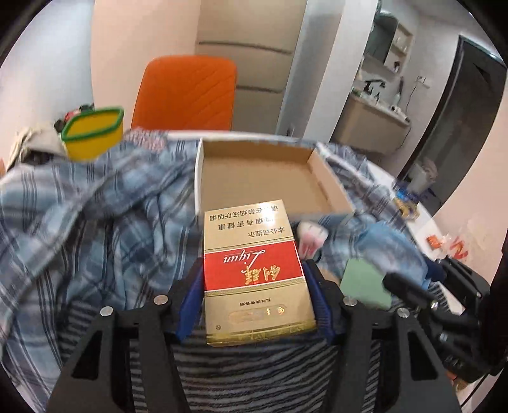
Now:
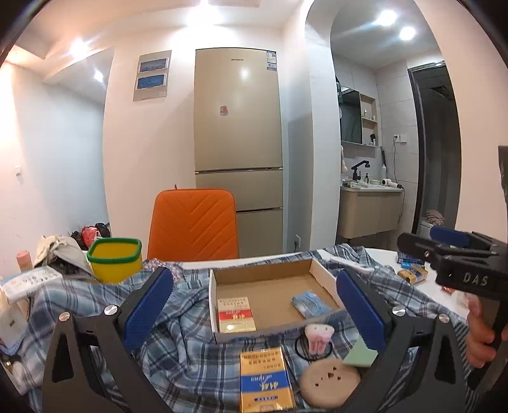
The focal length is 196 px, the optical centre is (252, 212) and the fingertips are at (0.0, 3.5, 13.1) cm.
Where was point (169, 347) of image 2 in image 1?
[143, 233]
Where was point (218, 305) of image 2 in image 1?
[204, 181]
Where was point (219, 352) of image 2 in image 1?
[200, 238]
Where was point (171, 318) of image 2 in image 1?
[149, 196]
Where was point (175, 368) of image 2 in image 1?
[149, 260]
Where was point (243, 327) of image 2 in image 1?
[230, 209]
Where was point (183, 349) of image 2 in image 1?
[159, 235]
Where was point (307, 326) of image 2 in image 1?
[301, 223]
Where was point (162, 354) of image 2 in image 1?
[136, 242]
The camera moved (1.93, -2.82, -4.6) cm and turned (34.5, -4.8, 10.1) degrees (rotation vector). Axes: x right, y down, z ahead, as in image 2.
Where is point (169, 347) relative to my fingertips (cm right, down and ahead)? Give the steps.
Same point in image 1: (143, 233)
Lens distortion: too large to triangulate
Depth ≈ 22.1 cm
Right of the camera ≈ -12.6 cm
Down from the camera ≈ 20.4 cm
Offset = (right, down, depth) - fingertips = (-12.6, 20.4, 22.1) - (0.0, 3.5, 13.1) = (-12.6, 16.9, 9.0) cm
Would the fingertips close on that exact spot? no
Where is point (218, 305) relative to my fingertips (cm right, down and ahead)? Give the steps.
Same point in image 1: (204, 181)
Lens distortion: small
Corrected for the turn = (204, 181) rotated by (-34.5, 4.8, -10.1) degrees = (224, 313)
Disparity in y = 313 - 305 = 8 px, too small to triangulate
Depth ≈ 30.8 cm
Right of the camera ≈ -6.0 cm
Down from the camera ≈ 16.3 cm
Offset = (right, down, depth) - fingertips = (-6.0, 16.3, 30.8) - (0.0, 3.5, 13.1) = (-6.0, 12.8, 17.7) cm
Would the fingertips close on that exact spot? no
